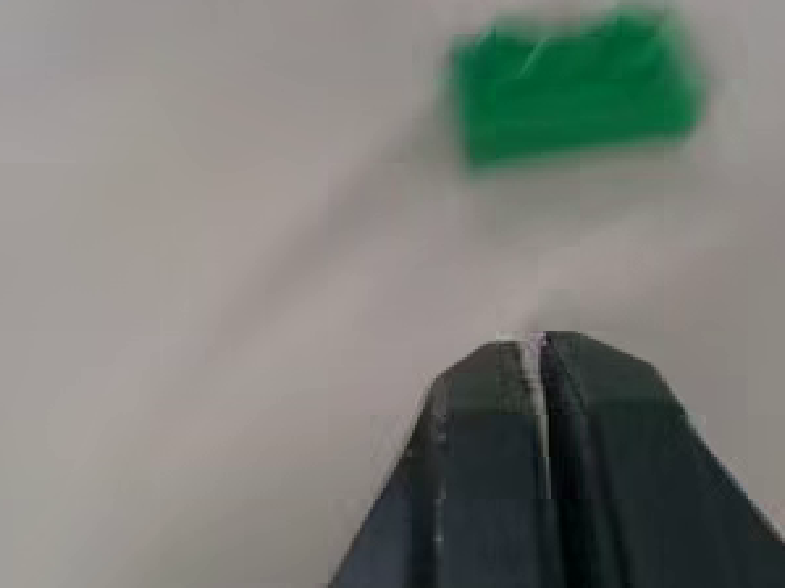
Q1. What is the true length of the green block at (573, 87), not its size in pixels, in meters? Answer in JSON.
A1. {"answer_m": 0.03}

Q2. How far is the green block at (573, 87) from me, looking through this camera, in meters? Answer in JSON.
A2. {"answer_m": 0.13}

